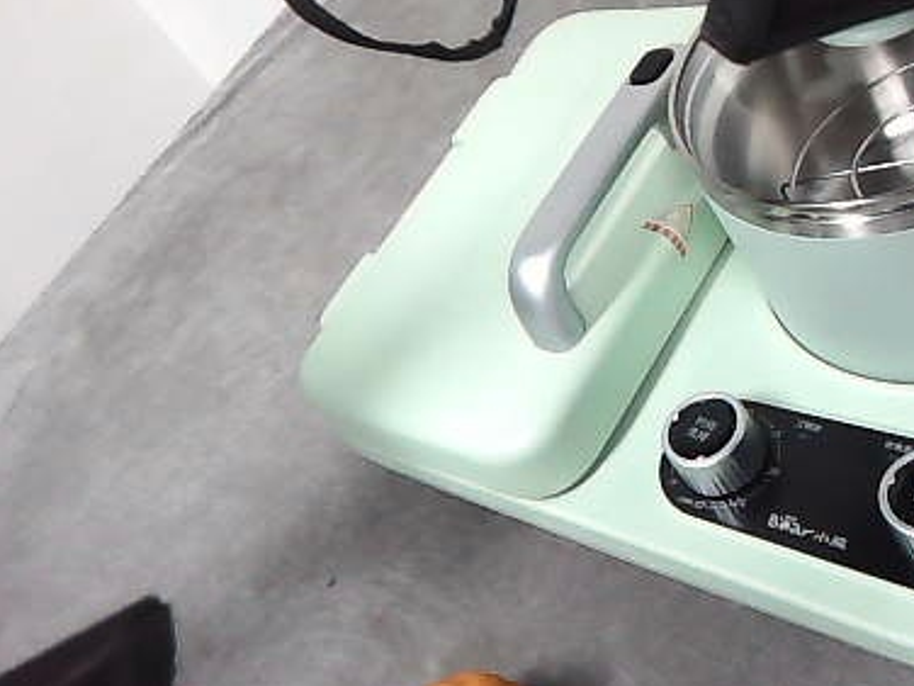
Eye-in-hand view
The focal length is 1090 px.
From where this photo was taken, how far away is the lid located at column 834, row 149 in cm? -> 39.7 centimeters
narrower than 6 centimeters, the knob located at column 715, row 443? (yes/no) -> yes
